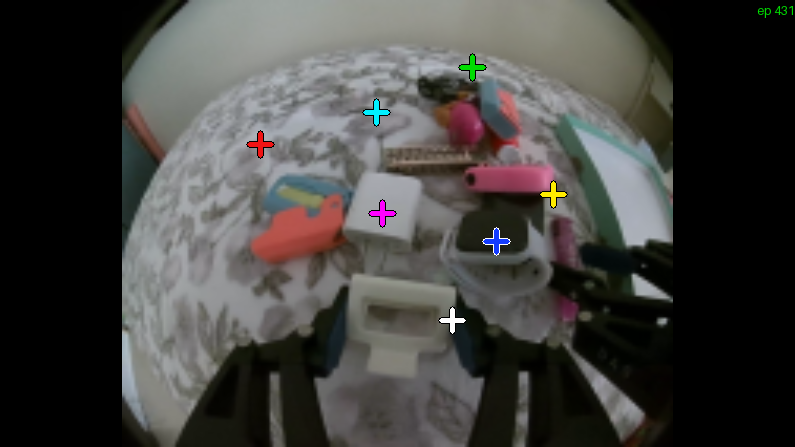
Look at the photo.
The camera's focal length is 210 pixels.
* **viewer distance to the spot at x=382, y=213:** 120mm
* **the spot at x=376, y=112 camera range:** 203mm
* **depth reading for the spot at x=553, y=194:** 151mm
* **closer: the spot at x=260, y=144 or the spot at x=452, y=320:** the spot at x=452, y=320
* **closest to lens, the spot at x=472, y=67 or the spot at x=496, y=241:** the spot at x=496, y=241
